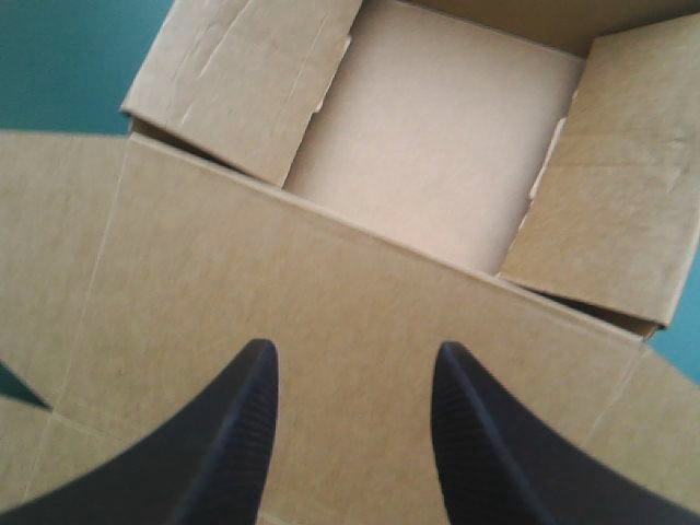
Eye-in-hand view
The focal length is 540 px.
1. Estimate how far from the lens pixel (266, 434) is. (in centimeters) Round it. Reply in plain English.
Looking through the camera, pixel (266, 434) is about 11 centimeters away.
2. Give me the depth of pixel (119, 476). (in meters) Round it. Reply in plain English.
Along the camera's viewing axis, pixel (119, 476) is 0.07 meters out.
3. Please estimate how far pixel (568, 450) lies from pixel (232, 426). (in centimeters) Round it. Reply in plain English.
The distance separating pixel (568, 450) and pixel (232, 426) is roughly 5 centimeters.
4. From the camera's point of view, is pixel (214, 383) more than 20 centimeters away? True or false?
false
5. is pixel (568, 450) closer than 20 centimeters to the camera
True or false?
true
